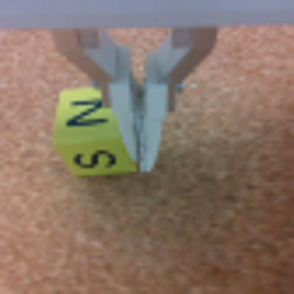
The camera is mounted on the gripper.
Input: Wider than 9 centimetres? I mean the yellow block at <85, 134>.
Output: No
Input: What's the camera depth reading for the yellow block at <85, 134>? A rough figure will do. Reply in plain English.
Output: Estimated at 22 centimetres.
